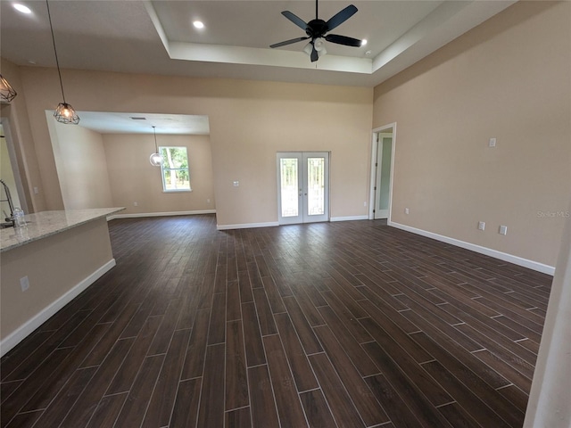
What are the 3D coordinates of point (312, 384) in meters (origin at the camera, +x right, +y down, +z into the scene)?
(0.18, 1.15, 1.48)

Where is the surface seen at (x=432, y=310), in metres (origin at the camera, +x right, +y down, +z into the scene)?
(1.48, 0.98, 2.23)

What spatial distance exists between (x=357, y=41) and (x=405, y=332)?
140 inches

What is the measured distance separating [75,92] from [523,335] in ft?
25.2

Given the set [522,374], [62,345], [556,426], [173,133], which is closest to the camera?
[556,426]

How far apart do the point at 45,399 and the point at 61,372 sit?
0.22m

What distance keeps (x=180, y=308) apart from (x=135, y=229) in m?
4.76

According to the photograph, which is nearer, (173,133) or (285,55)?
(285,55)

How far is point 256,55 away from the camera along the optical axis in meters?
4.47

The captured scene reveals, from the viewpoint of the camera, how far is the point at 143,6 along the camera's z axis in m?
2.87

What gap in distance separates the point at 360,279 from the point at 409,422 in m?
1.70

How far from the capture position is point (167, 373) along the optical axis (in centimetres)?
159

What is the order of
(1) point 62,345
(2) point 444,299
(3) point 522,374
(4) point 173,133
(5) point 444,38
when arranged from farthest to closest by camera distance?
1. (4) point 173,133
2. (5) point 444,38
3. (2) point 444,299
4. (1) point 62,345
5. (3) point 522,374

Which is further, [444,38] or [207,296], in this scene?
[444,38]

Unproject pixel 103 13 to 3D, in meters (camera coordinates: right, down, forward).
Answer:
(-2.45, -2.69, 2.96)

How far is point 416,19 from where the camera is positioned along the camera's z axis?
3678mm

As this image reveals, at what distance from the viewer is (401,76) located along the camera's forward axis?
4.97 m

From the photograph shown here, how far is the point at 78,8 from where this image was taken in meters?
2.86

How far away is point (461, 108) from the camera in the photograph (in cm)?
378

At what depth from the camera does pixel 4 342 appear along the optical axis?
70.1 inches

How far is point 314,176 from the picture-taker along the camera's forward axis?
20.1 feet

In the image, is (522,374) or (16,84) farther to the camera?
(16,84)

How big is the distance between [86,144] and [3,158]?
206cm
